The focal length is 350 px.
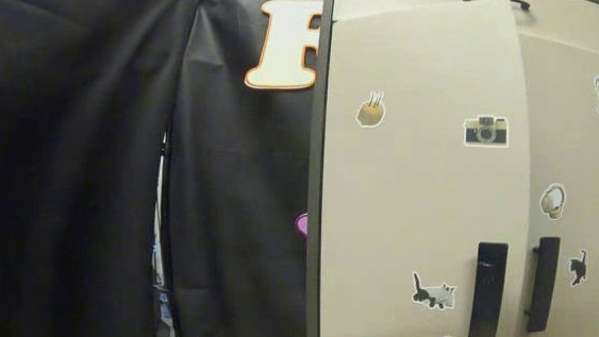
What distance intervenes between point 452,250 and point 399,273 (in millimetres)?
72

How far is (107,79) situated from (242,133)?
361 millimetres

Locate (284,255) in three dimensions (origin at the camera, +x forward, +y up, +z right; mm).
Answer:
(780, -232, -39)

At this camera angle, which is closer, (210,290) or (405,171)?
(405,171)

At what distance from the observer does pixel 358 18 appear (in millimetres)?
436

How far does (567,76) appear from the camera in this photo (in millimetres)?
352

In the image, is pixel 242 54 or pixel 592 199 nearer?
pixel 592 199

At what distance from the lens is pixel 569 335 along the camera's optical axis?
0.982 feet

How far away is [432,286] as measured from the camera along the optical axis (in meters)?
0.33

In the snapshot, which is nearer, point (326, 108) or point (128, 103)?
point (326, 108)

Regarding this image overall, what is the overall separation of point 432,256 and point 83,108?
66.1 cm

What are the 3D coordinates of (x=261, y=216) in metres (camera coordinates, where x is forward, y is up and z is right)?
(0.798, -0.127, -0.093)

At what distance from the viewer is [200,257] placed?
777 mm

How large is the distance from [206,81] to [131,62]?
0.23 meters

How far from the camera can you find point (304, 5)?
808mm

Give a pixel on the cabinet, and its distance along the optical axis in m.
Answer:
[479,217], 0.306 m

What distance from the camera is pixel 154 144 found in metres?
0.76

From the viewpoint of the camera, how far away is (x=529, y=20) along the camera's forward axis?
0.39 meters
